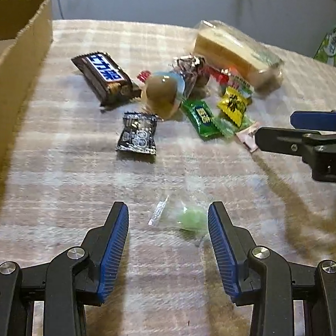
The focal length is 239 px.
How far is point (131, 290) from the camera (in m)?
0.109
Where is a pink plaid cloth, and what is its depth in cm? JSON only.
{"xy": [57, 183], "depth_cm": 14.1}
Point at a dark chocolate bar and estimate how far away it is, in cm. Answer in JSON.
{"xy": [104, 75], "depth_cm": 19.5}
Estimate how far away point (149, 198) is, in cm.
14.9
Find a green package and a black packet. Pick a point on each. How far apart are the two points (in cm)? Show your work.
Green package: at (332, 43), depth ≈ 72.2 cm
Black packet: at (136, 133), depth ≈ 17.2 cm
Difference in the image plane ≈ 79.5 cm
Depth difference = 72.2 − 17.2 = 55.0 cm
Distance = √(difference in the image plane² + depth difference²) = √(79.5² + 55.0²) = 96.7 cm
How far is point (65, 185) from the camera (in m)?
0.142
